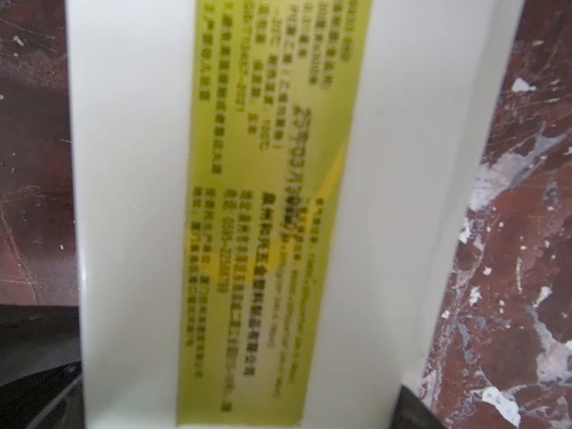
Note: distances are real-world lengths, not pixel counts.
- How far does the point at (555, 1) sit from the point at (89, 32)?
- 16.5cm
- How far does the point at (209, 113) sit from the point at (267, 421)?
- 7.1cm
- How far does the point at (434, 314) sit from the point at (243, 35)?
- 7.2cm
